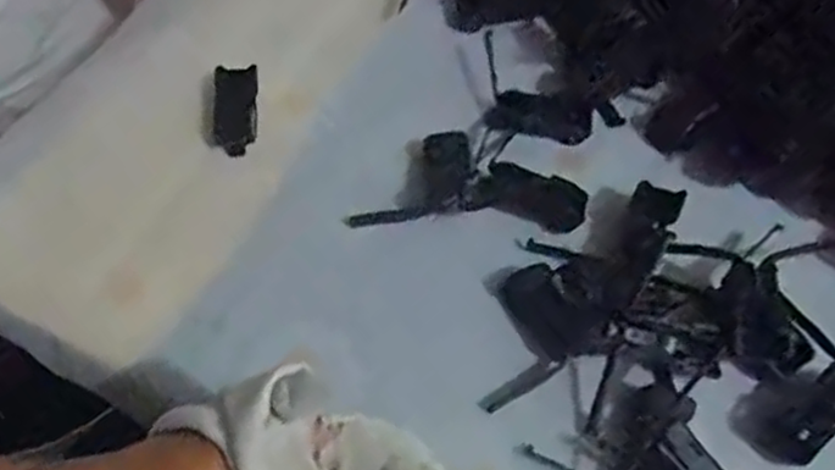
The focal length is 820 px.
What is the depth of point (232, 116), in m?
0.405
